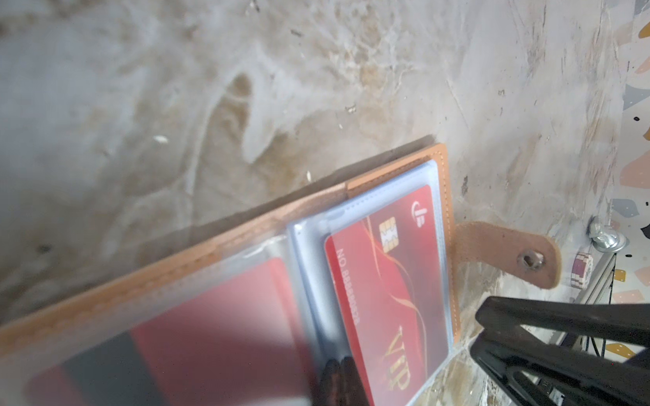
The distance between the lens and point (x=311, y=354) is 8.1 centimetres.
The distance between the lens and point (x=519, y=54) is 15.4 centimetres.
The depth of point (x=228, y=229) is 7.2 centimetres.
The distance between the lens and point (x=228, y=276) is 6.8 centimetres.
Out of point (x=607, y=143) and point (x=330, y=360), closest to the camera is point (x=330, y=360).
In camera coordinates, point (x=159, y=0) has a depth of 6.1 centimetres.
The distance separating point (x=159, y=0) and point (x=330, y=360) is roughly 10.0 centimetres.
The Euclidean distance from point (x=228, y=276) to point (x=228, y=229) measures 1.2 centimetres.
